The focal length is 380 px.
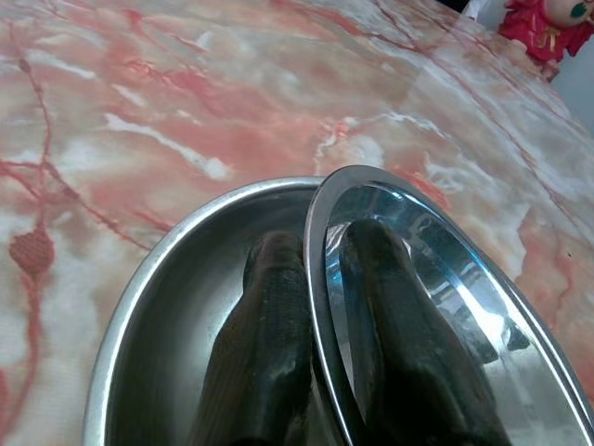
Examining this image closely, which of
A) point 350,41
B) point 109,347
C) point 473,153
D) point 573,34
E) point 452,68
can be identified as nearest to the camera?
point 109,347

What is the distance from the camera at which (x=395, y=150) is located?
0.972 ft

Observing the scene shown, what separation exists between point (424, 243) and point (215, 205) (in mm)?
97

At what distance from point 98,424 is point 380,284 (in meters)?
0.09

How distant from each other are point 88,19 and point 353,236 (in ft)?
0.88

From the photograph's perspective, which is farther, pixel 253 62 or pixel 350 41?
pixel 350 41

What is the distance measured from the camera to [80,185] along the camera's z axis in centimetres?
17.3

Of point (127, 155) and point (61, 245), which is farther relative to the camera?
point (127, 155)

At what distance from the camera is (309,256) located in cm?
8.5

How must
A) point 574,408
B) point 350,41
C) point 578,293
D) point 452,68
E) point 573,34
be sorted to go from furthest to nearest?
point 573,34 → point 452,68 → point 350,41 → point 578,293 → point 574,408

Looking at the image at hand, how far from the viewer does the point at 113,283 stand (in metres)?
0.15

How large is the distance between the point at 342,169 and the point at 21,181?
0.452ft

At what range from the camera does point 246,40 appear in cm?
32.3

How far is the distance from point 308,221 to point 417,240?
0.09 meters

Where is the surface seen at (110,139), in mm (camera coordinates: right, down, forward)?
(-98, -43, 197)

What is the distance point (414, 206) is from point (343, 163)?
10.2cm

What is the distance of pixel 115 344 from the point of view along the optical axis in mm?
118

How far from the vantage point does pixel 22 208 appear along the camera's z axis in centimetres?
15.5

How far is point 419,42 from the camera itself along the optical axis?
513 millimetres

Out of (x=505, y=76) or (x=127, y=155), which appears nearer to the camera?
(x=127, y=155)

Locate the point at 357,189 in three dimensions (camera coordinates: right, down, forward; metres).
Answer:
(0.021, -0.012, 0.137)

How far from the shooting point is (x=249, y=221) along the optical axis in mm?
165

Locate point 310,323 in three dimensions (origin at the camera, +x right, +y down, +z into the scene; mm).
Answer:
(2, 18, 67)
